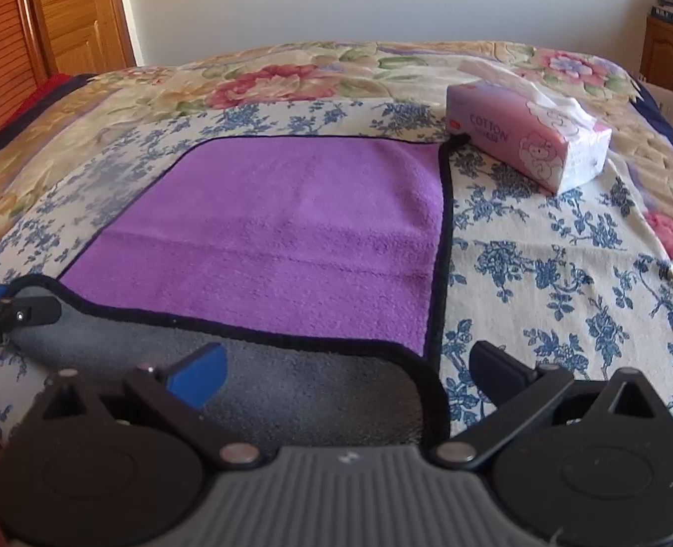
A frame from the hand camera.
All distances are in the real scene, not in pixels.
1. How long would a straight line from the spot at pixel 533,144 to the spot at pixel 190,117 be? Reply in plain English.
From the spot at pixel 533,144 to the spot at pixel 190,117 it is 45.4 centimeters.
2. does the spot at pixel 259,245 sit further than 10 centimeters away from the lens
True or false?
true
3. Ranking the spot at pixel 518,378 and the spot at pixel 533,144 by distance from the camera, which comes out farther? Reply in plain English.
Of the spot at pixel 518,378 and the spot at pixel 533,144, the one with the larger depth is the spot at pixel 533,144.
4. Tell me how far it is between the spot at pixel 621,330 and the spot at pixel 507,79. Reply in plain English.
In the real scene, the spot at pixel 621,330 and the spot at pixel 507,79 are separated by 22.9 centimeters, point to point.
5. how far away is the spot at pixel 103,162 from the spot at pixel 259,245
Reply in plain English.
Taking depth into account, the spot at pixel 259,245 and the spot at pixel 103,162 are 34.2 centimeters apart.
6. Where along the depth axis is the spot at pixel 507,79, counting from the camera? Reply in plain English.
The distance between the camera and the spot at pixel 507,79 comes out to 26.8 centimeters.
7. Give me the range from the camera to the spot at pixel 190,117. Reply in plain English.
The spot at pixel 190,117 has a depth from the camera of 47.8 centimeters.
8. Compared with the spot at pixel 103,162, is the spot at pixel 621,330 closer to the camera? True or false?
true
